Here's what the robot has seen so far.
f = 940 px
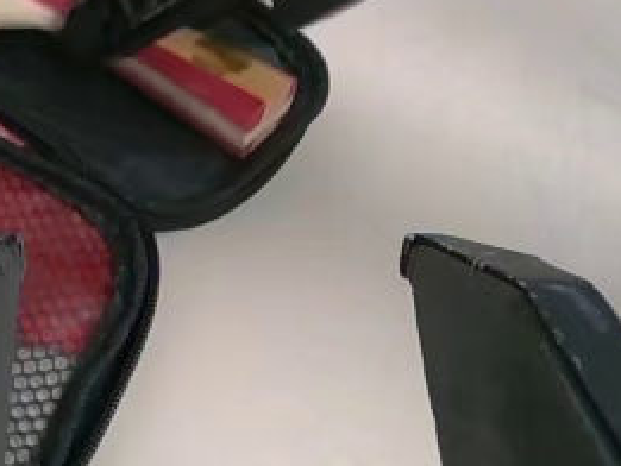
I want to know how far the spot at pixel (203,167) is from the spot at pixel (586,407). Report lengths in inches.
9.0
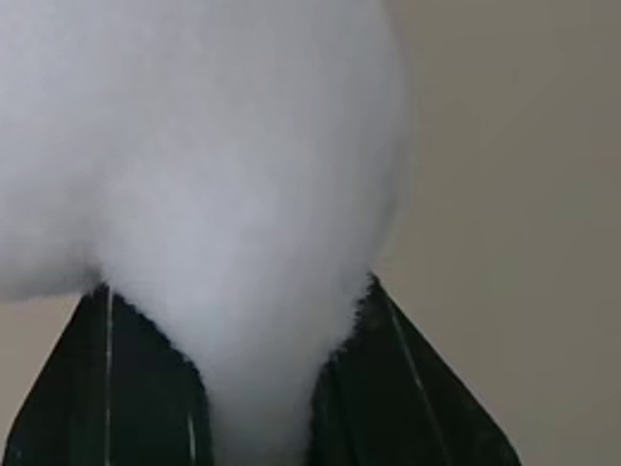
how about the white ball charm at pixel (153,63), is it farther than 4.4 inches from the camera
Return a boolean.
false
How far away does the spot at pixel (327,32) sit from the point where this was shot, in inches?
2.9
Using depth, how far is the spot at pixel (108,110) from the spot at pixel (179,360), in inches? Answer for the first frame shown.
3.5
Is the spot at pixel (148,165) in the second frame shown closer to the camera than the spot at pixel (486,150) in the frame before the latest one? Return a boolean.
true
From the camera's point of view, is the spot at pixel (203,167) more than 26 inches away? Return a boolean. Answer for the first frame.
false
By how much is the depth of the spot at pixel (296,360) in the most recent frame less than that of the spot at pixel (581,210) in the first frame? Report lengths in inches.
11.1
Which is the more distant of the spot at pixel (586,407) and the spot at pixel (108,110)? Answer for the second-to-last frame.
spot at pixel (108,110)
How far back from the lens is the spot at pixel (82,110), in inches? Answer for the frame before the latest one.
11.5
